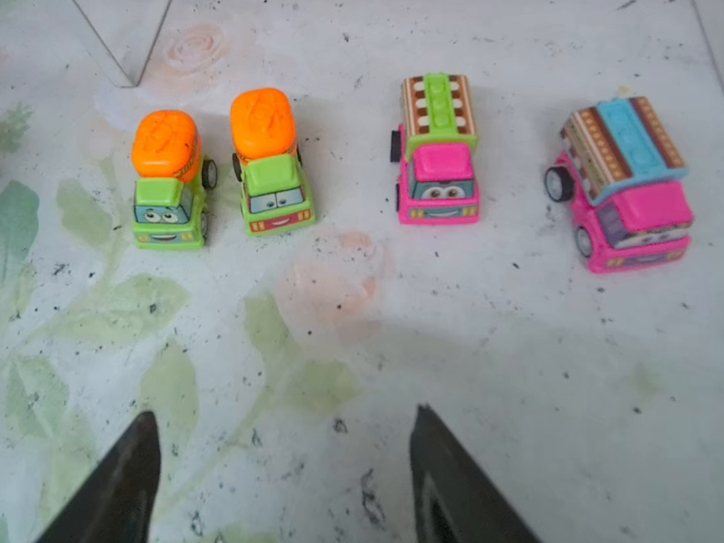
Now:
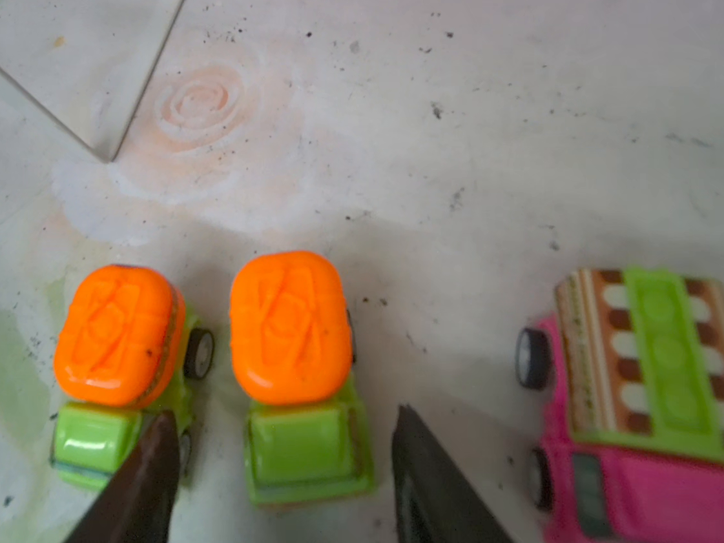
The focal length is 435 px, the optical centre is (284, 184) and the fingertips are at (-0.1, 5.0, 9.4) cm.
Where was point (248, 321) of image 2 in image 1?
[241, 116]
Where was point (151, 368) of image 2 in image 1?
[187, 154]
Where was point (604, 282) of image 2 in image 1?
[414, 82]
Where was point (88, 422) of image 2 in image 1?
[153, 184]
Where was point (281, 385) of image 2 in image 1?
[260, 143]
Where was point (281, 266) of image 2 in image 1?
[256, 93]
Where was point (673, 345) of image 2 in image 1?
[441, 100]
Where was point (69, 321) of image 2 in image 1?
[138, 138]
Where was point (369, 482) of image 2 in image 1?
[312, 206]
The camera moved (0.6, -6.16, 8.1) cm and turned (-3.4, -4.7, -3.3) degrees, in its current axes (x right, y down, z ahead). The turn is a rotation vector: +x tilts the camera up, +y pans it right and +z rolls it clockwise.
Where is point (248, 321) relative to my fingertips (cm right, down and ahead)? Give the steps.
Same point in image 1: (241, 116)
Lens distortion: small, but non-square pixels can throw off triangulation
Estimated depth ≈ 9.0 cm
Right of the camera ≈ -0.7 cm
Down from the camera ≈ 2.6 cm
From the fingertips = (right, down, depth) - fingertips = (-0.7, 2.6, 9.0) - (-0.1, 5.0, 9.4) = (-0.6, -2.4, -0.4) cm
Is that point where the fingertips would close? no
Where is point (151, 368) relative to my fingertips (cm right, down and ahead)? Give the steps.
Same point in image 1: (187, 154)
Lens distortion: small
Corrected for the turn = (187, 154) rotated by (3.4, 4.7, 3.3) degrees = (226, 124)
Shift in y = 124 - 368 = -244 px
Pixels from centre = 124 - 184 = -60 px
Depth = (focal length * move down - pixels from centre * move ahead) / shift = (435 * (-6.16) - (-60) * 8.1) / (-244) = (-2679.6 - (-486)) / (-244) = -2193.6 / (-244) = 9.0 cm
Right of the camera ≈ -2.7 cm
Down from the camera ≈ 3.5 cm
From the fingertips = (right, down, depth) - fingertips = (-2.7, 3.5, 9.0) - (-0.1, 5.0, 9.4) = (-2.6, -1.5, -0.4) cm
Is that point where the fingertips would close? maybe
